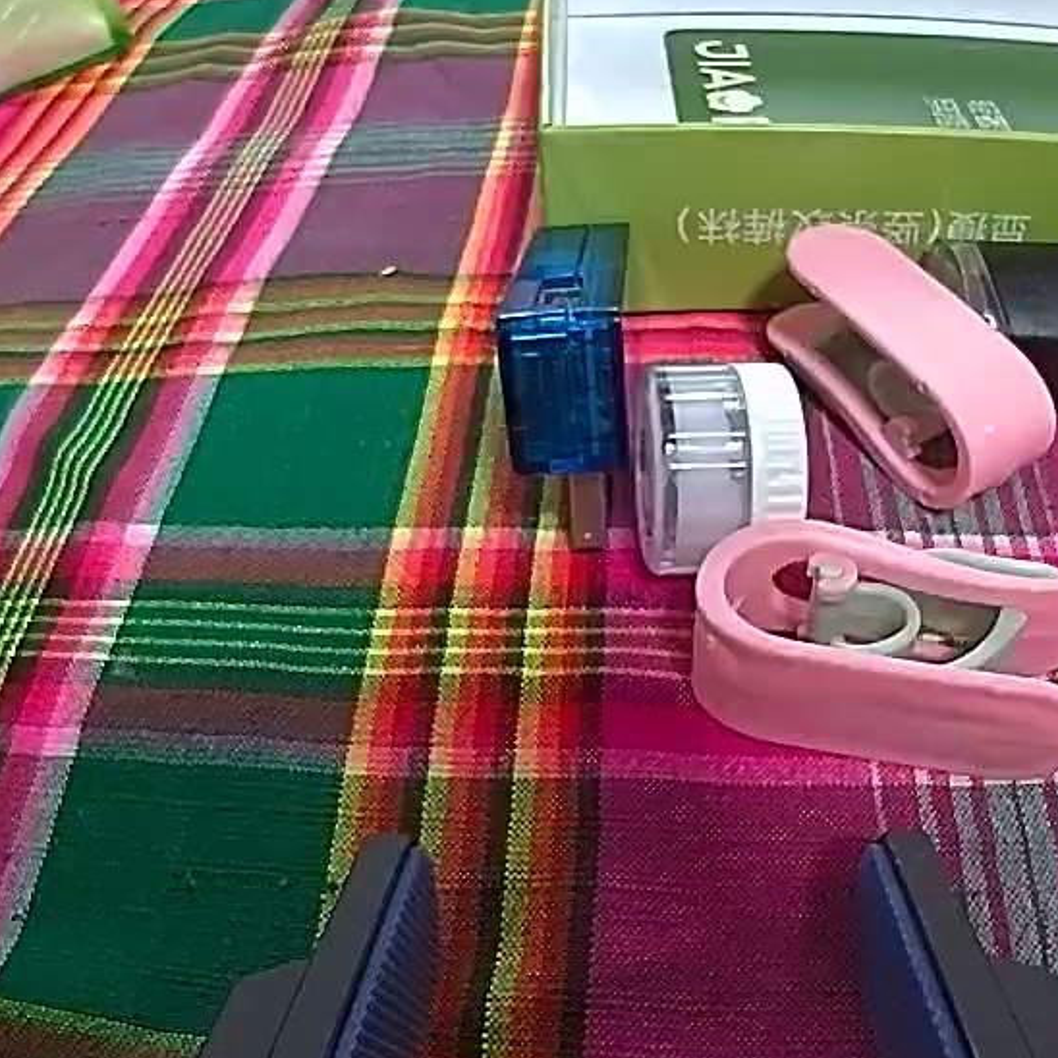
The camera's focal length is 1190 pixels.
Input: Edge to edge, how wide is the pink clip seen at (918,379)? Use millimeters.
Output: 25 mm
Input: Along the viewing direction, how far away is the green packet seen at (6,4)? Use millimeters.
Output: 266 mm
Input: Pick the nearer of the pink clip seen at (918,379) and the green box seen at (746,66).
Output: the pink clip
